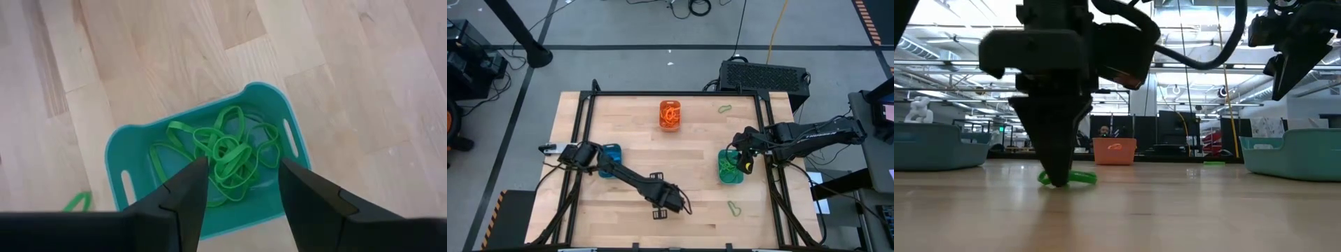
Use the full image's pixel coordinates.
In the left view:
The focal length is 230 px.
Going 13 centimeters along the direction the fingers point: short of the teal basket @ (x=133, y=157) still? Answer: No.
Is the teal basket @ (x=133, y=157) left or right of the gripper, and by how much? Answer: Left by 0.097 meters.
